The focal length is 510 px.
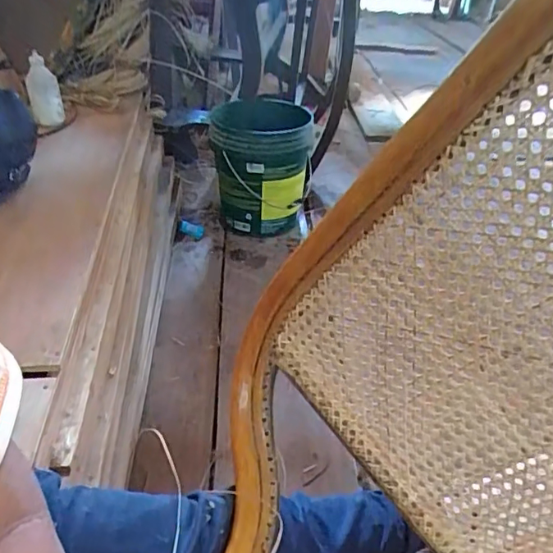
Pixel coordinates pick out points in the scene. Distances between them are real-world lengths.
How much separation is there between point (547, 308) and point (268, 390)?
0.974 feet

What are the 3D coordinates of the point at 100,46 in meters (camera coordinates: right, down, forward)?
(-0.504, -0.660, 1.475)

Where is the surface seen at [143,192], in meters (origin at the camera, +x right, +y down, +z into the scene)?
(-0.332, -0.209, 1.282)

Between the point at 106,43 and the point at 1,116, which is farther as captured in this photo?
the point at 106,43

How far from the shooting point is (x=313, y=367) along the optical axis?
54.3 centimetres

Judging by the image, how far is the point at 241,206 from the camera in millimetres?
1475

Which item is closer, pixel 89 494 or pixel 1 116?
pixel 89 494

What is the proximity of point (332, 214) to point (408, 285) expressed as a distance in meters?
0.095

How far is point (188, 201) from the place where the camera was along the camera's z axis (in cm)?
171.9

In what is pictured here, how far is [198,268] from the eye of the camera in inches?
56.77

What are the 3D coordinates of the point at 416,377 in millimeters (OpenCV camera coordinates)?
(131, 95, 484)

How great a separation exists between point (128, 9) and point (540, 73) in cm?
141.1

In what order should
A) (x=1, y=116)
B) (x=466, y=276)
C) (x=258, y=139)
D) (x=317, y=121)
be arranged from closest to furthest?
(x=466, y=276), (x=1, y=116), (x=258, y=139), (x=317, y=121)

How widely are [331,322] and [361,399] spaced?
0.277 ft

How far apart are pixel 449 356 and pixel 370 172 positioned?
17.7 cm

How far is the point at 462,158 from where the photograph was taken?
396 mm

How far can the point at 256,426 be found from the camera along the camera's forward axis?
56.8cm

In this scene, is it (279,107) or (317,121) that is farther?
(317,121)

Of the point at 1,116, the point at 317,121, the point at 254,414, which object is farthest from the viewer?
the point at 317,121

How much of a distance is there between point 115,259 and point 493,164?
739mm

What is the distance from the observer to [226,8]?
5.660 feet

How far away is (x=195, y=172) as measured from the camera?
5.896 feet

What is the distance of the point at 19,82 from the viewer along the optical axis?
1.346 m
